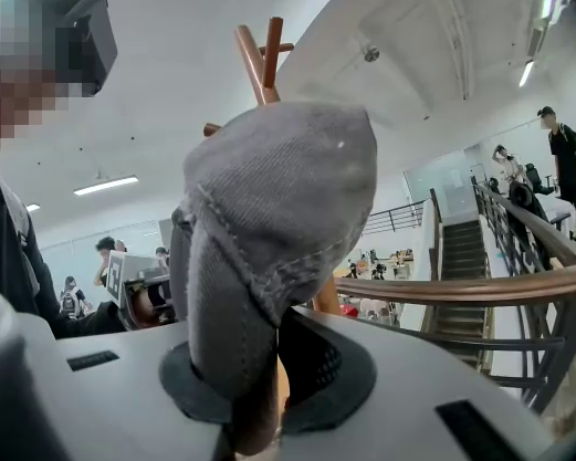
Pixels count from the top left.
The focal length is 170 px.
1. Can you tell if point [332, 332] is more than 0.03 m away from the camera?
yes
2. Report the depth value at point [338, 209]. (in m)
~0.075 m
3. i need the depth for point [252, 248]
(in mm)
~62 mm
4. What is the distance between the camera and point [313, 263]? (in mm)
~75 mm
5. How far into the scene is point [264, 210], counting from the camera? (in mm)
~61 mm
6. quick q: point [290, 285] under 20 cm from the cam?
yes
